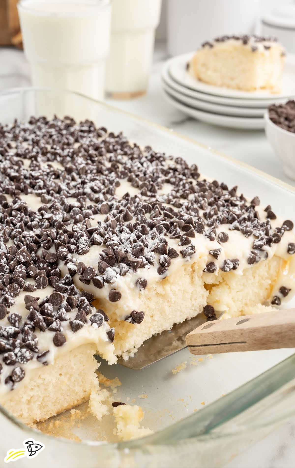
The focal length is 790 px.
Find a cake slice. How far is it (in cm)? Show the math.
Pixel: (240, 63)
Opposite edges: (190, 63), (283, 63)
Size in pixels = 283 - 190 = 93 px
Real size ≈ 10.5 cm
Depth = focal length · real size / size in pixels = 790 · 10.5 / 93 = 89.2 cm
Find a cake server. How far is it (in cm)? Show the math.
Pixel: (165, 343)
Opposite edges: (125, 366), (222, 311)
Size in pixels = √((222 - 125)² + (366 - 311)²) = 112 px
Real size ≈ 8.2 cm
Depth = focal length · real size / size in pixels = 790 · 8.2 / 112 = 57.8 cm
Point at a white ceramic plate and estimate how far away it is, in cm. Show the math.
Pixel: (213, 97)
Opposite edges: (162, 79), (284, 101)
Size in pixels = √((284 - 162)² + (101 - 79)²) = 124 px
Real size ≈ 13.4 cm
Depth = focal length · real size / size in pixels = 790 · 13.4 / 124 = 85.4 cm
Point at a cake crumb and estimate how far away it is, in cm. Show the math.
Pixel: (129, 422)
Opposite edges: (120, 405), (138, 437)
Size in pixels = √((138 - 120)² + (437 - 405)²) = 37 px
Real size ≈ 2.5 cm
Depth = focal length · real size / size in pixels = 790 · 2.5 / 37 = 53.4 cm
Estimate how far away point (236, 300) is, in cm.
61.8
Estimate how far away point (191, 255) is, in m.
0.58
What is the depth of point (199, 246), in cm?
58.5
